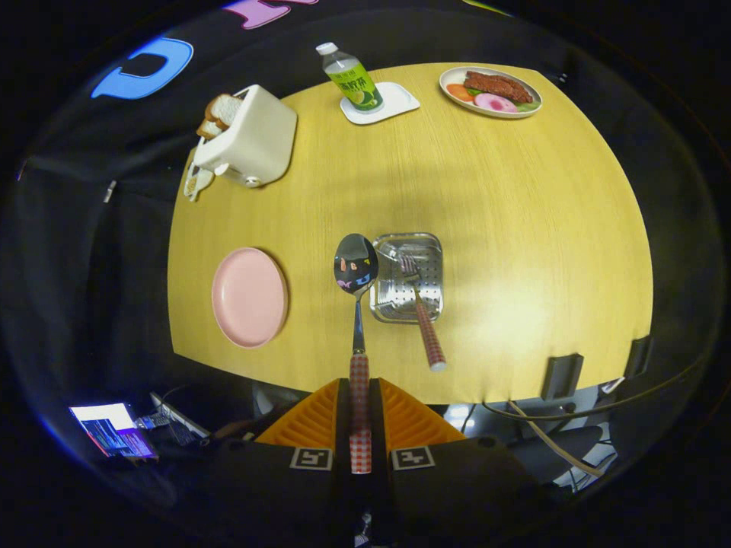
Depth order question: does the wooden table at (515, 227) come after pixel (324, 424) going away from the camera?
Answer: Yes
Guess how far the white toaster at (248, 137) is from the lens. Round it.
Answer: Approx. 13 inches
The pink plate at (248, 296) vs pixel (486, 345): how much deeper into the scene is the first? Round it.
Answer: Approx. 6 inches
The white toaster at (248, 137) and the wooden table at (515, 227): distance? Round it.
Answer: Approx. 18 inches
Say the depth of pixel (174, 214). Round it.
Answer: Approx. 25 inches
Please report the distance between the lens and pixel (481, 331). Round it.
Answer: Approx. 12 inches
Can you measure the pink plate at (248, 296) to pixel (174, 214)? Round it.
Answer: Approx. 21 inches
